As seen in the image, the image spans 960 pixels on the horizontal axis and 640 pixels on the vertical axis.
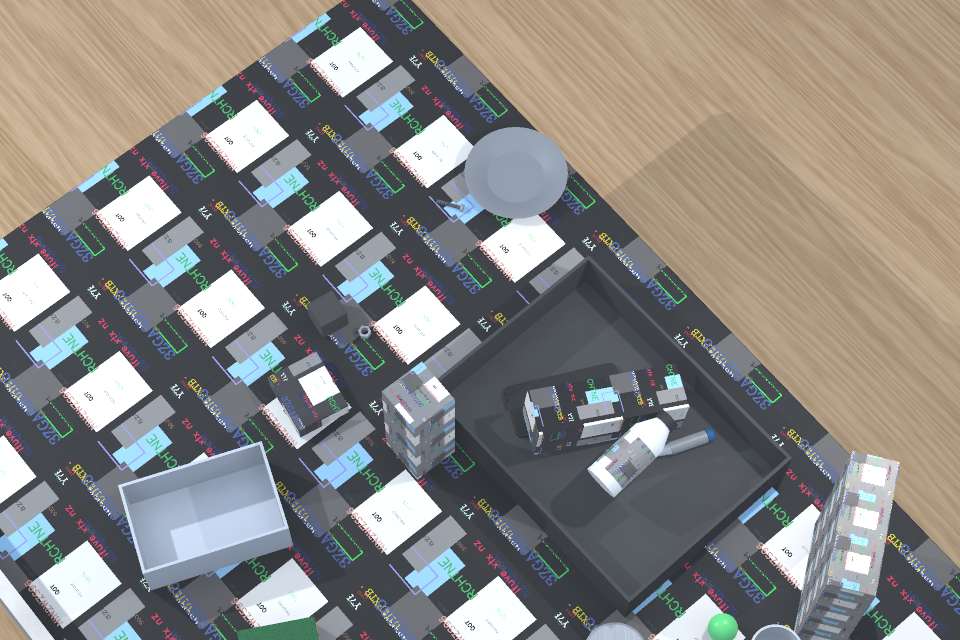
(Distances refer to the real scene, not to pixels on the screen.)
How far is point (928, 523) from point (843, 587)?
41.39 inches

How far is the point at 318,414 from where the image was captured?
2.816m

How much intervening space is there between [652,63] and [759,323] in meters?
0.551

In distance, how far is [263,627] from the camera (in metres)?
2.691

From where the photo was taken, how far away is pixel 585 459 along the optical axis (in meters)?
2.819

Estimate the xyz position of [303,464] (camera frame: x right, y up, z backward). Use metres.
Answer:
(-0.242, -0.198, -2.816)

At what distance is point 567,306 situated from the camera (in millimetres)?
2911

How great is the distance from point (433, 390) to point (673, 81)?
1.324 meters

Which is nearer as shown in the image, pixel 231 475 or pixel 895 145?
pixel 231 475

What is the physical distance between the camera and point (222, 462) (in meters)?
2.760

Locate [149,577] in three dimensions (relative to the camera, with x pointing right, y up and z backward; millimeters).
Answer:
(-433, -338, -2694)

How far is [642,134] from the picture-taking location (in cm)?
374.5

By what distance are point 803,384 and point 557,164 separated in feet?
2.602

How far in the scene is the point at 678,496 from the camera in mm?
2799

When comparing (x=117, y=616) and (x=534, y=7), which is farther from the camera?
(x=534, y=7)

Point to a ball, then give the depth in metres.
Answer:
[722, 627], 2.689 metres

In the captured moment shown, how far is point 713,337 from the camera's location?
9.505ft

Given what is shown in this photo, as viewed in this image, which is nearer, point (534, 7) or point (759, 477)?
point (759, 477)

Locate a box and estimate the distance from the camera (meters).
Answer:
[847,549], 2.470 meters
